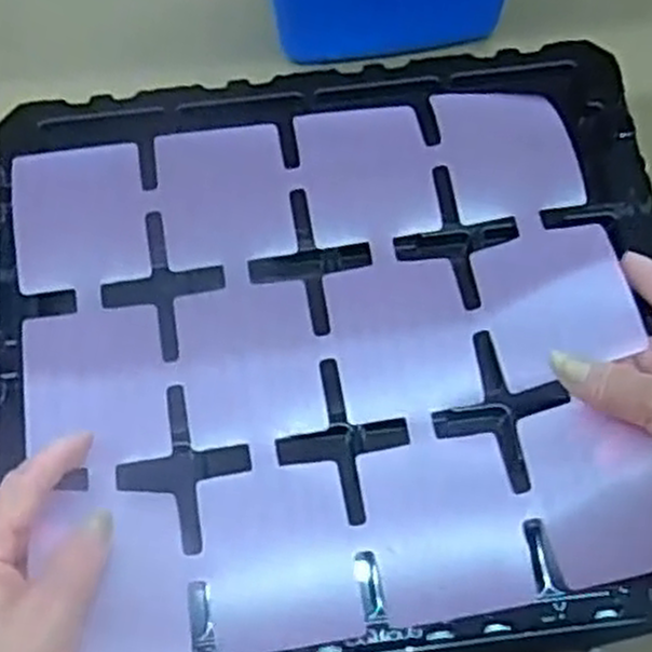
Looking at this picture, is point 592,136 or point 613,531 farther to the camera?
point 592,136

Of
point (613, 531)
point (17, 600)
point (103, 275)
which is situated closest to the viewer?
point (17, 600)

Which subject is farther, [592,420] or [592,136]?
[592,136]

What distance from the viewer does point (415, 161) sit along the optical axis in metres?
0.503

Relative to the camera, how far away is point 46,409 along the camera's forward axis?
446 millimetres

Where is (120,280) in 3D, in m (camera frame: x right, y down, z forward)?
(-0.114, -0.025, 0.480)

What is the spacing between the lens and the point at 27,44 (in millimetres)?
861

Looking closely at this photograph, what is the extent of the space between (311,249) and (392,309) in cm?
5.8

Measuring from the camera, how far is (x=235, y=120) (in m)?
0.520

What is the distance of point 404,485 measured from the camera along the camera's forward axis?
0.427 metres

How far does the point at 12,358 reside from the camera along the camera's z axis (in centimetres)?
46.3

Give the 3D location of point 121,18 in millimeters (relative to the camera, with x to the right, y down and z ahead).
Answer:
(-199, -296, 869)

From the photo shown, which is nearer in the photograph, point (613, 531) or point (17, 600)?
point (17, 600)

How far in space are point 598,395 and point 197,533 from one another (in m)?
0.204

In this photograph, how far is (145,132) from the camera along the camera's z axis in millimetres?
517

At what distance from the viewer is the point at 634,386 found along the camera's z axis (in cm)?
37.1

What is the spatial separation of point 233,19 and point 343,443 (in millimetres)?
544

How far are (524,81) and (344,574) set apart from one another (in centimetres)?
31.2

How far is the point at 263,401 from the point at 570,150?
0.231 m

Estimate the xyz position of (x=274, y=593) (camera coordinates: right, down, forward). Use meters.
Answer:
(-0.025, 0.130, 0.408)

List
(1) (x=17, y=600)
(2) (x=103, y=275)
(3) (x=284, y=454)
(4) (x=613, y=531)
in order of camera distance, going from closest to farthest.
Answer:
(1) (x=17, y=600) < (4) (x=613, y=531) < (3) (x=284, y=454) < (2) (x=103, y=275)

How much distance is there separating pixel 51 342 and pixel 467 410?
0.739ft

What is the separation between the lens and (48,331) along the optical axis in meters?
0.467
